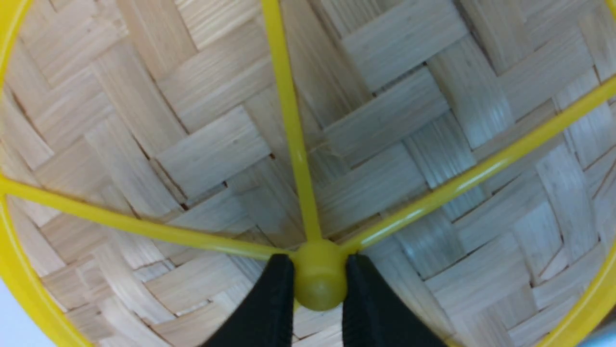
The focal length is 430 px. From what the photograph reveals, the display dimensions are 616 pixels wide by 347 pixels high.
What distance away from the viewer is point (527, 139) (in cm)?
12.2

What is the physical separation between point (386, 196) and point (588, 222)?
0.065 meters

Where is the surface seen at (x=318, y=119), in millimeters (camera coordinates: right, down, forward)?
(2, -16, 116)

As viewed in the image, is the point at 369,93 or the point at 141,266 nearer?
the point at 369,93

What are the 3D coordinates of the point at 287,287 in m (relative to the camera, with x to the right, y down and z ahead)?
(-0.005, 0.024, 0.096)

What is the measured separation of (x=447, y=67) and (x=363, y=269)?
0.183 ft

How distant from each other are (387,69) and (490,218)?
5.5 cm

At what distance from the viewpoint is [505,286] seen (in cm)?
13.8

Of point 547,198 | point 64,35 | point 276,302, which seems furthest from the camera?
point 547,198

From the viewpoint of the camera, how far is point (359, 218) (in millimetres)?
125

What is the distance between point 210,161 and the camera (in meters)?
0.119

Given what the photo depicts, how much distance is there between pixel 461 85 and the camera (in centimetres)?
11.4

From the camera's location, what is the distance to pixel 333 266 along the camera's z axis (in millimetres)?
113

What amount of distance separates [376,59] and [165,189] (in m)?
0.067

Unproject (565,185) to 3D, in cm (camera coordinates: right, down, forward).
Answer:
(7.5, 0.2, 12.8)

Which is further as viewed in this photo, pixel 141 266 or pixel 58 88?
pixel 141 266

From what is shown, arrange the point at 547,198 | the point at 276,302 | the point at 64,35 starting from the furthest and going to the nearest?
the point at 547,198, the point at 64,35, the point at 276,302

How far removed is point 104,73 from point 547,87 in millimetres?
117

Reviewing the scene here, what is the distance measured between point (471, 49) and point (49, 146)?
0.380 feet

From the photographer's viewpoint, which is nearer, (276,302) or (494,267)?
(276,302)

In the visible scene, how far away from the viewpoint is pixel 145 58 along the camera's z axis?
0.361ft

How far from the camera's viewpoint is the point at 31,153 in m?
0.121

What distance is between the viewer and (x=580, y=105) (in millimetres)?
120
